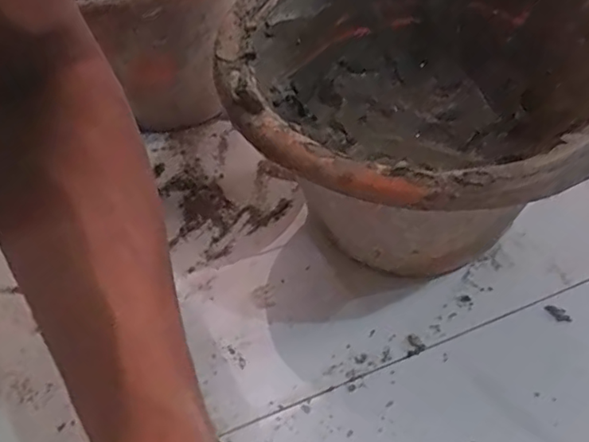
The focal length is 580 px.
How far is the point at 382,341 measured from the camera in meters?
0.418

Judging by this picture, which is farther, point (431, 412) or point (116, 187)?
point (431, 412)

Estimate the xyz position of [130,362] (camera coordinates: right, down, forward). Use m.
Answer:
(-0.060, 0.052, 0.213)

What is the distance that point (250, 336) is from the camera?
427mm

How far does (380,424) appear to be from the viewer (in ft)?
1.258

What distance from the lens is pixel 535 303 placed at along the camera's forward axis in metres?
0.434

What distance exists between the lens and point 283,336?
42.9 centimetres

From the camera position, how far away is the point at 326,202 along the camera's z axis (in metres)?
0.409

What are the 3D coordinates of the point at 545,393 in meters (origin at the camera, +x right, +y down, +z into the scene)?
(0.166, 0.114, 0.387)

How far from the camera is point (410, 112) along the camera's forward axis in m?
0.486

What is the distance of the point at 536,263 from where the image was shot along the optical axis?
458 millimetres

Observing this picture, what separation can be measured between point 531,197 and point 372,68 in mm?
228

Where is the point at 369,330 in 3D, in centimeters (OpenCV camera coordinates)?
(5.5, 7.9, 42.3)

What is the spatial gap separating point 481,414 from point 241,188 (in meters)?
0.265

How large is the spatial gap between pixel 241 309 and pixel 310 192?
10.4 centimetres

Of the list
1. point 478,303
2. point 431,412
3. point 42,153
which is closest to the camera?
point 42,153

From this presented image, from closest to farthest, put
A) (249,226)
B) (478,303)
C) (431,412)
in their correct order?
(431,412)
(478,303)
(249,226)

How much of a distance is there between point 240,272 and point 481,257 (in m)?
0.192

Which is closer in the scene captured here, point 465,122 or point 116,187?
point 116,187

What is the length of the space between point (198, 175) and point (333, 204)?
0.170 meters

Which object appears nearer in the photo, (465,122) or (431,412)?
(431,412)

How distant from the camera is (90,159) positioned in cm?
27.1
